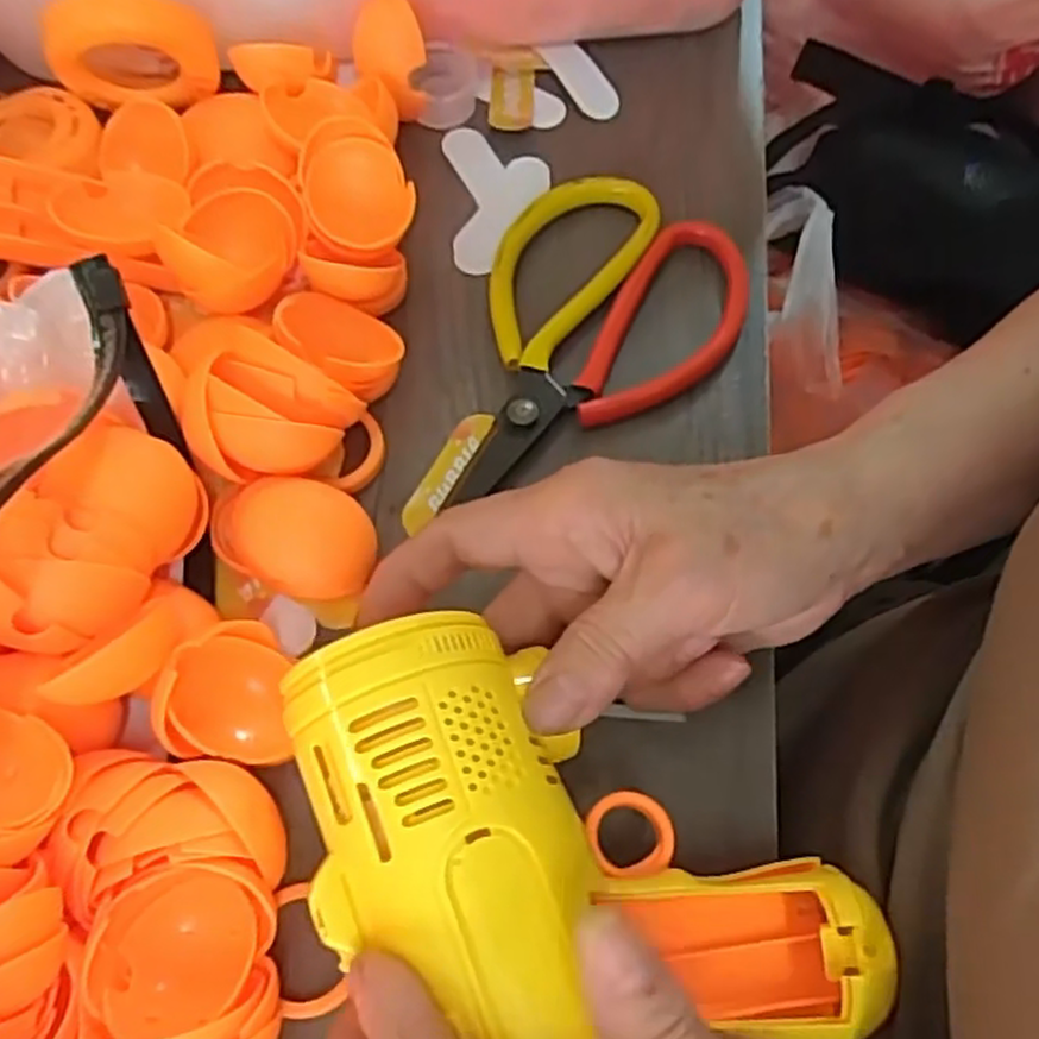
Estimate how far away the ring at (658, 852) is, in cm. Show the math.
Opposite edges: (586, 832), (675, 832)
Physical span ≈ 2.4 cm
Span in the image = 675 - 586 = 89 px
Focal length ≈ 900 px
Depth = focal length × physical span / span in the image = 900 × 2.4 / 89 = 24.3 cm
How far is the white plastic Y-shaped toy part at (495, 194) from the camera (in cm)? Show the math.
Opposite edges: (478, 130), (478, 277)
Physical span ≈ 5.6 cm
Span in the image = 277 - 130 = 147 px
Depth = focal length × physical span / span in the image = 900 × 5.6 / 147 = 34.3 cm
